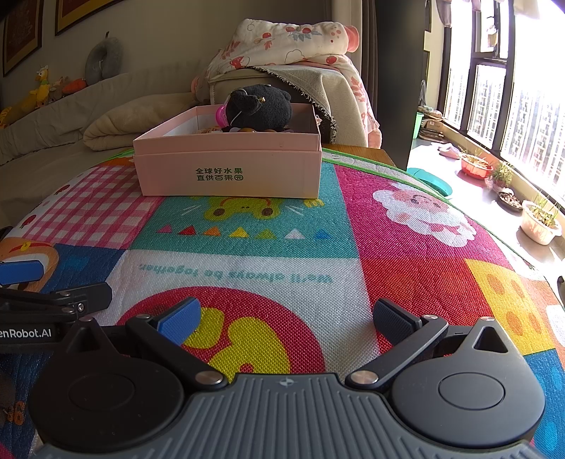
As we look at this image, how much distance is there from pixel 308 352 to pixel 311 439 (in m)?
0.101

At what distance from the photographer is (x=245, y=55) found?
436mm

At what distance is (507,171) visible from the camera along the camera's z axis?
1.524m

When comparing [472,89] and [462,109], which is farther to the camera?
[462,109]

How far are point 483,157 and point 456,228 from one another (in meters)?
2.599

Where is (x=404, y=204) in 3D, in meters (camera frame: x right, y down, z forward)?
(0.126, -0.035, 0.259)

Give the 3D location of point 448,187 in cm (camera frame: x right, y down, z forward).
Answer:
(90.8, -28.4, 125.2)

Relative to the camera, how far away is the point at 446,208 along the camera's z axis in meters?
0.259

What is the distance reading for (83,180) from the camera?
314 millimetres

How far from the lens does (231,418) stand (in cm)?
4.1

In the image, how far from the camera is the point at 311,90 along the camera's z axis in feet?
1.192

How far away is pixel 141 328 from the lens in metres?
0.073

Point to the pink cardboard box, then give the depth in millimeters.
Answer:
(230, 170), 247 millimeters

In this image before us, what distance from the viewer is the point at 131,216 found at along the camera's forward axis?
239 millimetres

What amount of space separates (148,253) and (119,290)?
0.139ft

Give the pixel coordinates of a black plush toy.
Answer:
(260,109)

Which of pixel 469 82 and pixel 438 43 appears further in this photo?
pixel 438 43

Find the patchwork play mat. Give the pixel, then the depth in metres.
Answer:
[406, 268], 0.182 metres

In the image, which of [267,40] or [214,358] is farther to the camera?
[267,40]

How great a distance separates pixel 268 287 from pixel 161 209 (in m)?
0.155
